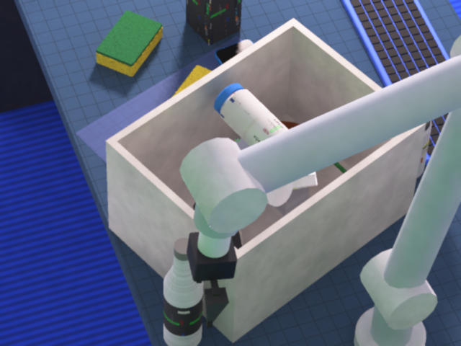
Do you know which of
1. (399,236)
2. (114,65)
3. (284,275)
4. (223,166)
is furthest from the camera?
(114,65)

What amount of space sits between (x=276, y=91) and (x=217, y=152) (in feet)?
2.487

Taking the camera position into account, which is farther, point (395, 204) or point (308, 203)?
point (395, 204)

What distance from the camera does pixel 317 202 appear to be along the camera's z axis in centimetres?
275.8

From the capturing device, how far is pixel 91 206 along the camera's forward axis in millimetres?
3897

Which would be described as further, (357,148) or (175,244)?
(175,244)

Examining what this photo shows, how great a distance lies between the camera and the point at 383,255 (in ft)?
8.961

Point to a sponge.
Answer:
[129,43]

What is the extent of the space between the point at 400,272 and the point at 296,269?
0.229 metres

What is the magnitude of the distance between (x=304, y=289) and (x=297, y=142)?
62.1 centimetres

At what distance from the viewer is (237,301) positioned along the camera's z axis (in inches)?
109.14

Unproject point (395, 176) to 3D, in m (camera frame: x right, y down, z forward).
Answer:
(0.262, 0.005, 2.902)

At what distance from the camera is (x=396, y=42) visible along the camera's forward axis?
3247mm

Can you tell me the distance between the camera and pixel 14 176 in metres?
3.942

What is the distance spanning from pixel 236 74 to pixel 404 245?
47.0cm

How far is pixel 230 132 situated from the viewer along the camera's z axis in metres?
3.055

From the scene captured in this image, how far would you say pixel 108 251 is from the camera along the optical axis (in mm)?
3824

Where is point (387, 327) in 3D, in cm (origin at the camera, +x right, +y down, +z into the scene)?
(23.7, 23.4, 277.3)
